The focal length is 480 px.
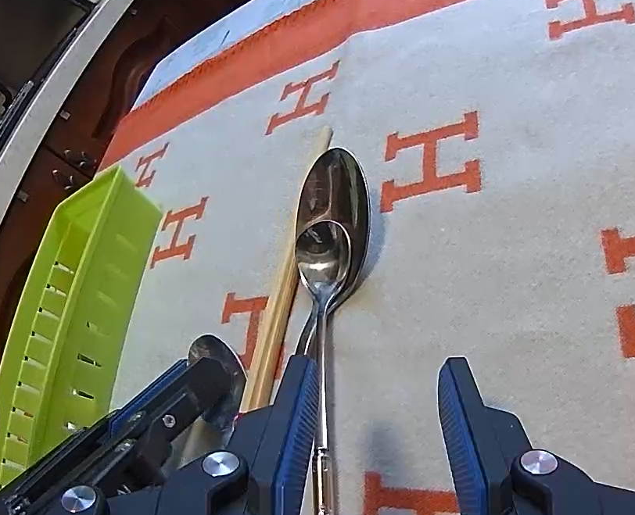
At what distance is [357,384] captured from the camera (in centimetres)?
17.0

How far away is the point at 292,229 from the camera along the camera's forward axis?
0.758 feet

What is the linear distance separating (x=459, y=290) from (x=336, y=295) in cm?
5.0

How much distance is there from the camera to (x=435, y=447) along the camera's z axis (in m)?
0.141

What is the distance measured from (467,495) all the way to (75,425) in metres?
0.239

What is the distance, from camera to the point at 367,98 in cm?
24.7

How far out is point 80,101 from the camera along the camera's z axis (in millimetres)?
603

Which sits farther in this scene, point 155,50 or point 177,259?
point 155,50

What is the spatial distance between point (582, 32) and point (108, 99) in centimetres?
65.6

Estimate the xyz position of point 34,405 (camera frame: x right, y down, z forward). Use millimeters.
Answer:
(-222, 112, 312)

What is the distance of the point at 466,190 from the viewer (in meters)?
0.181

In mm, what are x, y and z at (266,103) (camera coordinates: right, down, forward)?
(-36, -103, 312)

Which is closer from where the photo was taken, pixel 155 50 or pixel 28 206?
pixel 28 206

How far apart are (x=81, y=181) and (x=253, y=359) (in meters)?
0.515

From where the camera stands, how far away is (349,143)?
23.7cm

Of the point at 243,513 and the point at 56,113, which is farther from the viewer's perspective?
the point at 56,113

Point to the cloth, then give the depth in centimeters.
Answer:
[590,95], 16.3 centimeters

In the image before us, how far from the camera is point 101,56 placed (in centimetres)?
63.3
